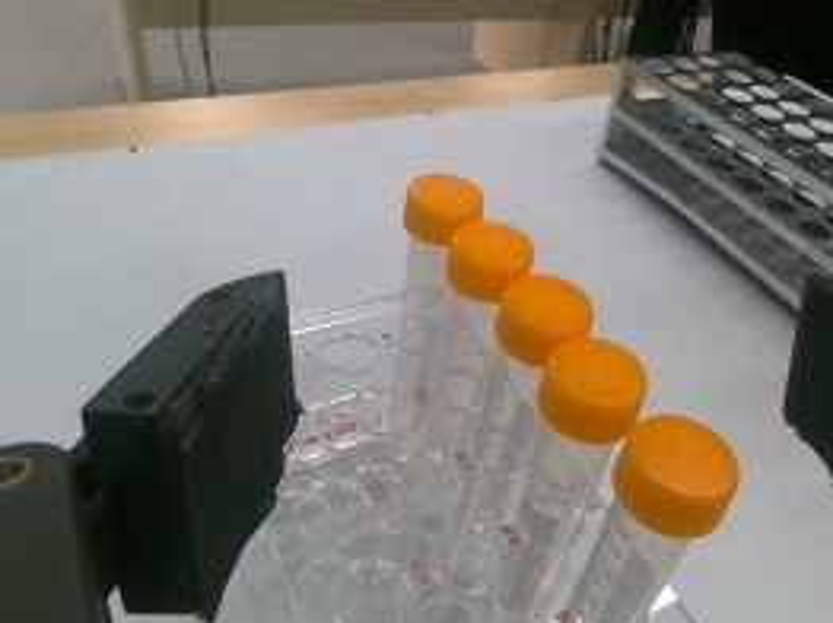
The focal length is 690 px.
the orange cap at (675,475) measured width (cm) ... 1.9
